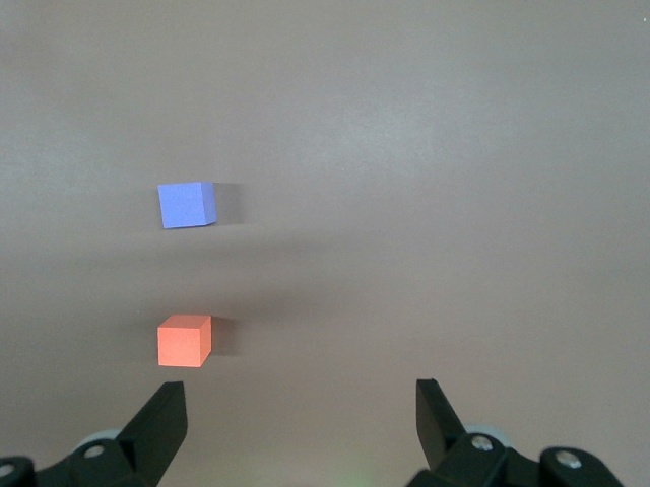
Query: Which direction, left or right, would you tug the orange block at column 184, row 334 to get it nearer the middle of the image?
A: right B: left
Result: A: right
Query: If you pan a magnifier downward starting at the photo's top edge, which of the orange block at column 184, row 334 or the blue block at column 188, row 205 does it pass over first?
A: the blue block B: the orange block
Result: A: the blue block
